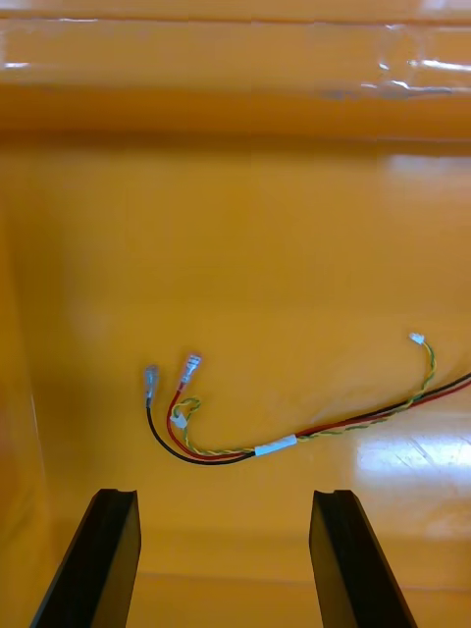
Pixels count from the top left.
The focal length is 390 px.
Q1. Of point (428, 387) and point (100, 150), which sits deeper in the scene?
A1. point (428, 387)

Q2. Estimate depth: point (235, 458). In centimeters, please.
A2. approximately 21.9 cm

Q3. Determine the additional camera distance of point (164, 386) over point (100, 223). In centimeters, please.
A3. approximately 2.7 cm

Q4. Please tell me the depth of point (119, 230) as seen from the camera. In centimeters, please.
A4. approximately 17.9 cm

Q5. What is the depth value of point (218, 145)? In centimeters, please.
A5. approximately 16.5 cm

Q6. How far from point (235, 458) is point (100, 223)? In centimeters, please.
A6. approximately 14.5 cm

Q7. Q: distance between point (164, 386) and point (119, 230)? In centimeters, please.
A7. approximately 8.3 cm

